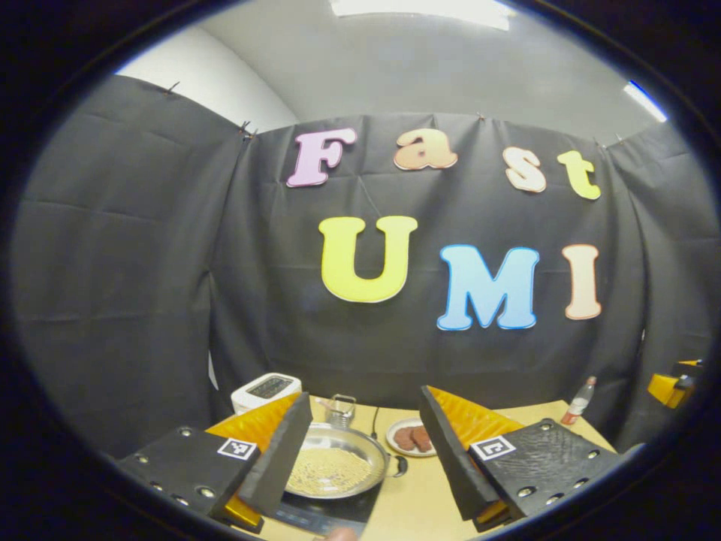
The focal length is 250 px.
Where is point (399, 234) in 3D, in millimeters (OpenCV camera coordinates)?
(124, -130, 755)

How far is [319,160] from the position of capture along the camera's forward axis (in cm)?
81.6

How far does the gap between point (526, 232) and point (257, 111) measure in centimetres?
168.4

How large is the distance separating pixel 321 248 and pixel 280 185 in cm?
33.3

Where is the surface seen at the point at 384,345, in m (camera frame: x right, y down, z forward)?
(0.077, 0.280, 0.755)

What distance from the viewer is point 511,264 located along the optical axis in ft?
2.29

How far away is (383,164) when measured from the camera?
30.61 inches

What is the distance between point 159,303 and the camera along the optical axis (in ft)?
1.99

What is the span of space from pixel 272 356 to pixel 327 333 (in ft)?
0.81

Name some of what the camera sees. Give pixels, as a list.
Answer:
- steel pot (336, 464)
- small dark handle (401, 466)
- black induction cooktop (329, 511)

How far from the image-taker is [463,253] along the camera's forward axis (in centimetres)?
72.5

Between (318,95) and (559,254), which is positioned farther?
(318,95)

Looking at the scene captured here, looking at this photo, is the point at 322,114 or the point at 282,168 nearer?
the point at 282,168

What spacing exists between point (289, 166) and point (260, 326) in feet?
2.29

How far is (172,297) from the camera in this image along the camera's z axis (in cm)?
66.2

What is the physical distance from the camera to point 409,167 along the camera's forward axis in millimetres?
762

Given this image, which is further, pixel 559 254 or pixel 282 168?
pixel 282 168

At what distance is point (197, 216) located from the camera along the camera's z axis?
2.568ft
